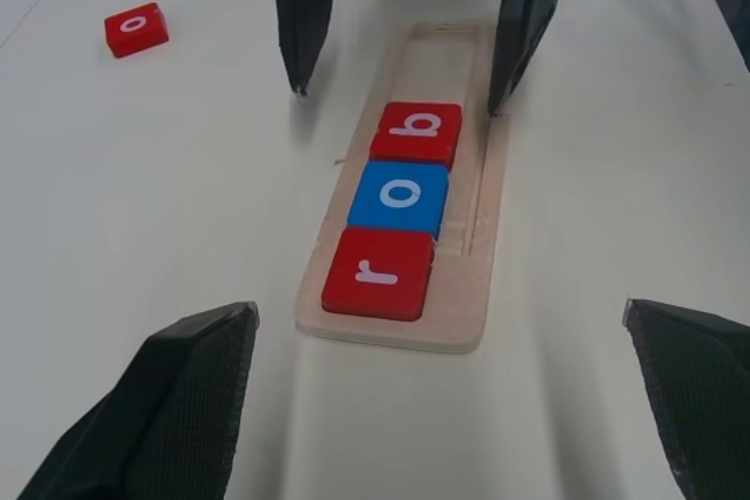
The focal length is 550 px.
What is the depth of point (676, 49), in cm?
22.6
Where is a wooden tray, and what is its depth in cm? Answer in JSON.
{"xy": [424, 68], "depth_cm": 23.1}
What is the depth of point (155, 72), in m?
0.260
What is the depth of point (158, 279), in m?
0.186
